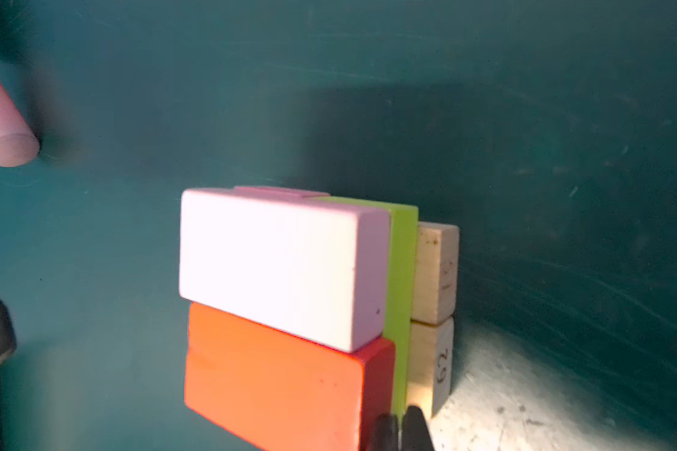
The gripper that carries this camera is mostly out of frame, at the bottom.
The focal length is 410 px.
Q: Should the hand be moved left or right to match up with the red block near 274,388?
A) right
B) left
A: B)
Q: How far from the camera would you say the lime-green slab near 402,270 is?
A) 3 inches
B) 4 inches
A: B)
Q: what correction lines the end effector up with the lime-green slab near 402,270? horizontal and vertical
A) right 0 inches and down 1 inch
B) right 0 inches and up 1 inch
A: B)
